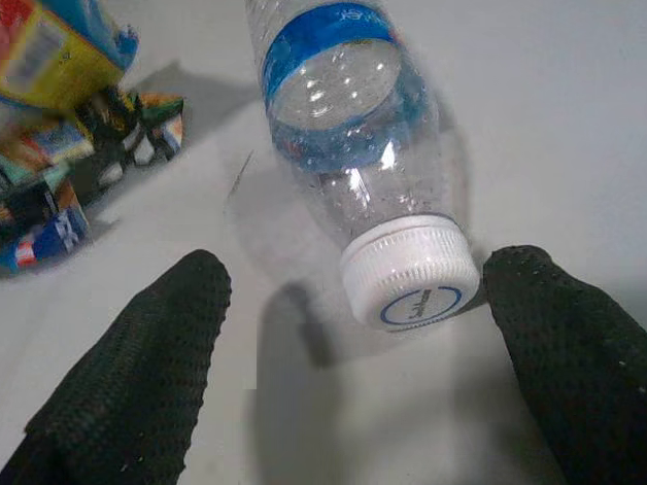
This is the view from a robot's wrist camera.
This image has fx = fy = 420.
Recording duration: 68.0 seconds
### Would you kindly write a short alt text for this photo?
A clear plastic bottle lies on a pale surface between two black gripper fingers, with colourful packaging nearby.

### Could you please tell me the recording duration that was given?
The recording duration given is 68.0 seconds.

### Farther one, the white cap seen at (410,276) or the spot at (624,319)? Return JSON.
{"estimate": "white cap seen at (410,276)"}

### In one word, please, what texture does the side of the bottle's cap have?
Ridged

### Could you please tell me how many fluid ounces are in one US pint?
16 US fluid ounces

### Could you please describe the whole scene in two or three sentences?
A clear plastic bottle with a blue band and a white cap lies on a pale surface, its cap pointing towards two dark gripper fingers. Some colourful, printed packaging sits at the upper left, slightly blurred. Soft shadows fall across the surface.

